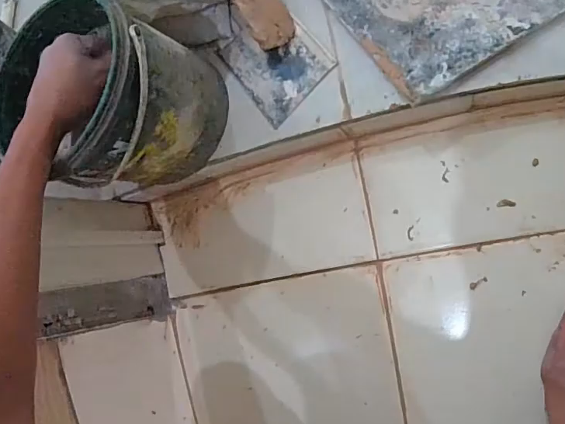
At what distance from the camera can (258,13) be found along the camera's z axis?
49.4 centimetres

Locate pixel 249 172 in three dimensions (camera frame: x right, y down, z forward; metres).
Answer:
(-0.041, -0.050, 0.602)

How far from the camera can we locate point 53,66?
0.383 meters

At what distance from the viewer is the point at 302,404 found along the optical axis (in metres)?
0.573

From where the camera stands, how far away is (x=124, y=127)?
0.394 m

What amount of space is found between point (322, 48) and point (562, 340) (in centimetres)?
41.2

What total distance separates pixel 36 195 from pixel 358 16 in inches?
14.04

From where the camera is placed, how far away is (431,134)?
20.46 inches

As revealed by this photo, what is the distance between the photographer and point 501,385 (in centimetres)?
48.5

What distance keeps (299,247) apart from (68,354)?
0.449m

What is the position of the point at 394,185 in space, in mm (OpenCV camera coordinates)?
(126, -31, 537)

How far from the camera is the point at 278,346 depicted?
23.25 inches

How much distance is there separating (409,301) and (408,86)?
0.801ft

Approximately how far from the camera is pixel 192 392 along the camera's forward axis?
638mm

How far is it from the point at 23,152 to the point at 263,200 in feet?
1.038

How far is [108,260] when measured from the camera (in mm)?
620

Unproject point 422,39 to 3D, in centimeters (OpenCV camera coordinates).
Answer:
(13.4, -18.0, 45.0)
